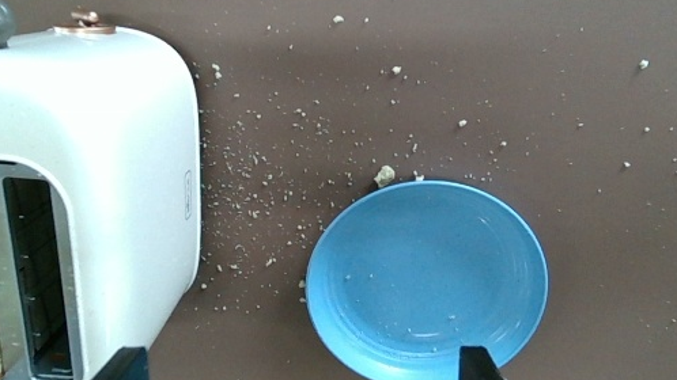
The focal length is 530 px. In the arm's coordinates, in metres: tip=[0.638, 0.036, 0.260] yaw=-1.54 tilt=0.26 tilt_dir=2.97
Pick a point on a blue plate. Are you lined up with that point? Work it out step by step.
Blue plate: pixel (430, 269)
Spot straight below the gripper: (342, 126)
Error right in the image ≈ 0.072 m
Error up in the image ≈ -0.123 m
Image right, in the arm's axes = (cos(yaw), sin(yaw)) = (cos(-1.54), sin(-1.54)) = (0.031, -1.000)
Image up, in the arm's axes = (-sin(yaw), cos(yaw)) = (1.000, 0.031)
Move = error right × image right + error up × image up = 0.072 × (0.031, -1.000) + (-0.123) × (1.000, 0.031) = (-0.121, -0.076) m
Goal = tip + move = (0.638, 0.036) + (-0.121, -0.076) = (0.517, -0.040) m
Length of the move = √((-0.121)² + (-0.076)²) = 0.143 m
Lined up (within 0.02 m)? 0.143 ≥ 0.02, so no
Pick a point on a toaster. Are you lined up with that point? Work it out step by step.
Toaster: pixel (67, 122)
Spot straight below the gripper: (342, 126)
Error right in the image ≈ -0.127 m
Error up in the image ≈ 0.048 m
Image right, in the arm's axes = (cos(yaw), sin(yaw)) = (cos(-1.54), sin(-1.54)) = (0.031, -1.000)
Image up, in the arm's axes = (-sin(yaw), cos(yaw)) = (1.000, 0.031)
Move = error right × image right + error up × image up = -0.127 × (0.031, -1.000) + 0.048 × (1.000, 0.031) = (0.044, 0.128) m
Goal = tip + move = (0.638, 0.036) + (0.044, 0.128) = (0.682, 0.164) m
Length of the move = √(0.044² + 0.128²) = 0.135 m
Lined up (within 0.02 m)? 0.135 ≥ 0.02, so no
